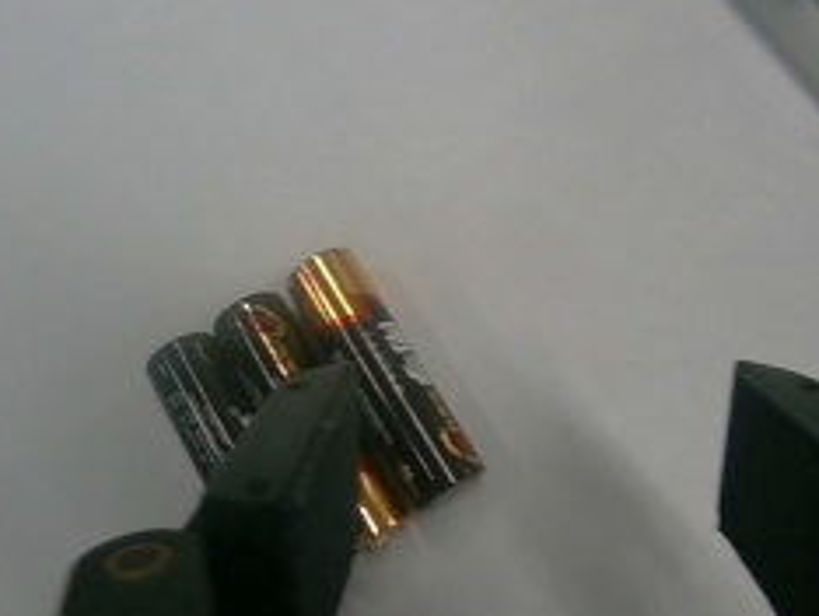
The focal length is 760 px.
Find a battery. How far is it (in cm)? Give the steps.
Location: (344, 316)
Opposite edges: (312, 261), (451, 483)
Apparent size = √((451 - 312)² + (483 - 261)²) = 262 px
Real size ≈ 4.7 cm
Distance = focal length × real size / apparent size = 760 × 4.7 / 262 = 13.6 cm
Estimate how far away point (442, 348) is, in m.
0.147
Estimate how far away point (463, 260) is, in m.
0.150
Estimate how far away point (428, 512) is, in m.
0.140
